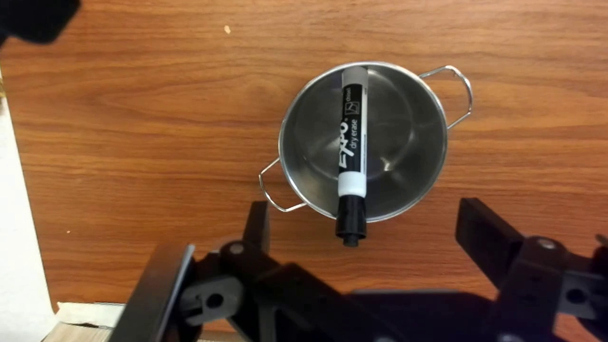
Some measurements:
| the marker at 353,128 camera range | 20.9 cm |
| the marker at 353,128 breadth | 1.6 cm |
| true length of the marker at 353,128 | 10.3 cm |
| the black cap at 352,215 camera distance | 19.1 cm |
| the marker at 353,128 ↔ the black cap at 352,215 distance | 5.3 cm |
